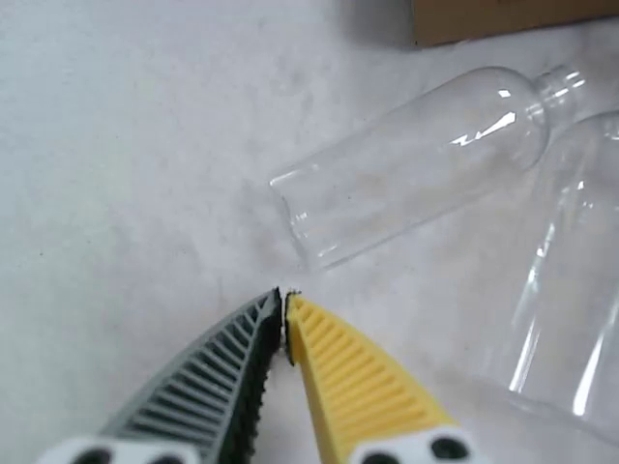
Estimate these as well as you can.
(1) What's the span of the uncapped bottle located at (416,169) along its longest direction? Measure in cm.
Solution: 13.6 centimeters
(2) Compute the depth of the uncapped bottle located at (416,169) in camera coordinates. Measure in cm.
Solution: 17.4 centimeters
